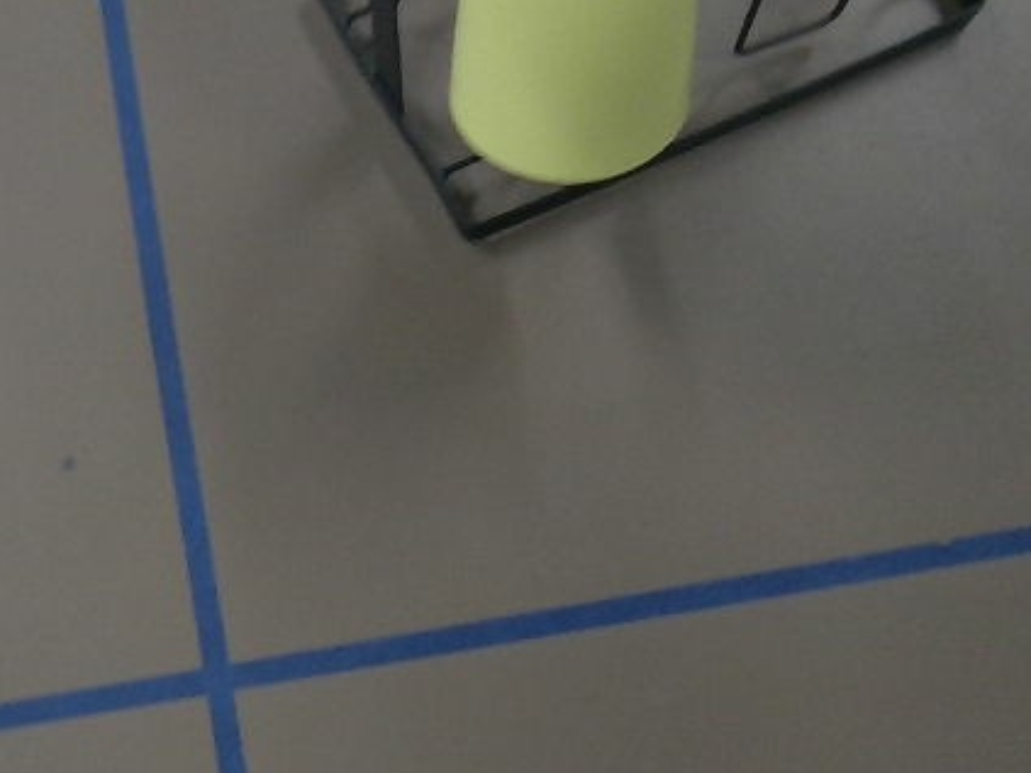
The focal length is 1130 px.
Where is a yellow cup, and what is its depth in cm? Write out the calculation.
Location: (576, 30)
Edge pixels: (455, 35), (694, 42)
Size in pixels = sqrt((694 - 455)^2 + (42 - 35)^2) = 239 px
True size: about 6.9 cm
Depth = focal length * true size / size in pixels = 1130 * 6.9 / 239 = 32.6 cm
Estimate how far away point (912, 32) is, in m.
0.449
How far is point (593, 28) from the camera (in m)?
0.307
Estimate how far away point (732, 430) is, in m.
0.425
